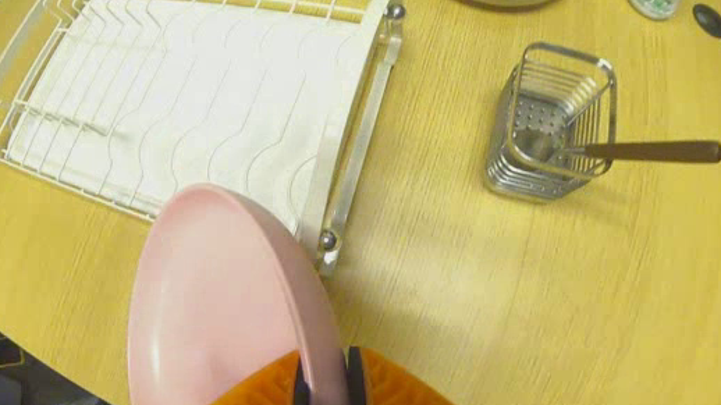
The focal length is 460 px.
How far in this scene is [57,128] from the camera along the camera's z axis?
15.08 inches

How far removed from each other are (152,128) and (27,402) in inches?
17.06

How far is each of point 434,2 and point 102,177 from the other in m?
0.375

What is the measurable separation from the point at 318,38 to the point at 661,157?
310 mm

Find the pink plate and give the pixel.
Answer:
[220, 312]

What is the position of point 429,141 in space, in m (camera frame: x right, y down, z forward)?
(0.057, -0.057, 0.369)

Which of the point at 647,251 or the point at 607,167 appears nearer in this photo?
the point at 607,167

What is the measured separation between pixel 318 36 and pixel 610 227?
0.323 m

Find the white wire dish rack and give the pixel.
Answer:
(178, 75)

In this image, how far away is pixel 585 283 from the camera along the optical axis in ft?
1.084

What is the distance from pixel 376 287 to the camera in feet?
1.109

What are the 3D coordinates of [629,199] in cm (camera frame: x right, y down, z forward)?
(23.5, 0.1, 34.8)

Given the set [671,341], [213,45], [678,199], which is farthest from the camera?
[213,45]

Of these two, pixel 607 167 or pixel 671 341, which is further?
pixel 671 341

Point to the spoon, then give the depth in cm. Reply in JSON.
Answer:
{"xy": [624, 151], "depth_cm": 24.5}

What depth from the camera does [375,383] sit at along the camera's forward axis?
0.396ft

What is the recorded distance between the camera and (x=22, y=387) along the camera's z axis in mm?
404

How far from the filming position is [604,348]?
31.5 centimetres

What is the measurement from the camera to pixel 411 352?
322 mm

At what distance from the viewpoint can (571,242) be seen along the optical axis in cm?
34.0
